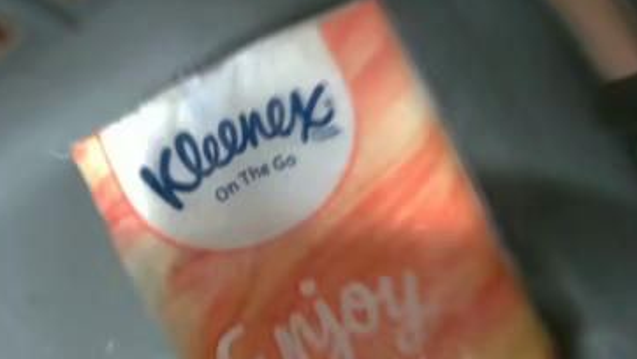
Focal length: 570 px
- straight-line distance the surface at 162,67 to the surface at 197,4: 0.02 m
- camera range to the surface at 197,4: 0.14 m
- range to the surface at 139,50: 0.14 m
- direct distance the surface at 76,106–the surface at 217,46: 0.04 m
